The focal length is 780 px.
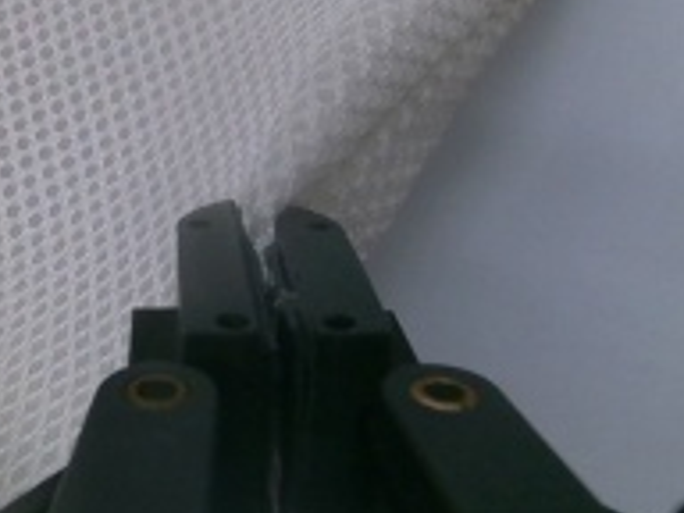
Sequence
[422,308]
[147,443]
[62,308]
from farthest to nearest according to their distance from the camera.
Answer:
[422,308] > [62,308] > [147,443]

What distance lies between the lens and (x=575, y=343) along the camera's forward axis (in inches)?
6.05

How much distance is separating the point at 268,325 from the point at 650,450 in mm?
88

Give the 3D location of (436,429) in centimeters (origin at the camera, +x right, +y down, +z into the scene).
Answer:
(0.7, 1.4, 6.7)

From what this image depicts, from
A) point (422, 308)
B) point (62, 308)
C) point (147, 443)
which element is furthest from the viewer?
point (422, 308)

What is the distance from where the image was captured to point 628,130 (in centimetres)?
17.8

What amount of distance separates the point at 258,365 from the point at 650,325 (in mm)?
100

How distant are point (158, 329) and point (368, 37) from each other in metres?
0.06

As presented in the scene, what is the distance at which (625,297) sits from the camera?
0.16 metres

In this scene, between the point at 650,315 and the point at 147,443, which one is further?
the point at 650,315

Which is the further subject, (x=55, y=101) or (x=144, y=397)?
(x=55, y=101)

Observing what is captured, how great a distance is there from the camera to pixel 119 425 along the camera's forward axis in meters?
0.06

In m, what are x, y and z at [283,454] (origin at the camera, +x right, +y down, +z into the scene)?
(-0.007, 0.021, 0.084)

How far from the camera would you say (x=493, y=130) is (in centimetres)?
17.8

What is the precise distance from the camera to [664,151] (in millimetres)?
175

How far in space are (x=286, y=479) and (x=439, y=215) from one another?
9.3cm

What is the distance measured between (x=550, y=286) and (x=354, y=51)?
6.4cm

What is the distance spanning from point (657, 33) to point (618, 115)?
0.03 m

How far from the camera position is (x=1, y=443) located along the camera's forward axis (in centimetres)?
10.6

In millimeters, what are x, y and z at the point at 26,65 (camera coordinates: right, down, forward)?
(-58, -35, 134)

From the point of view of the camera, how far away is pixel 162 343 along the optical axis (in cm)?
8.3

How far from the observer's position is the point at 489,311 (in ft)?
0.51

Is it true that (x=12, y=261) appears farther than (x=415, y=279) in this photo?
No
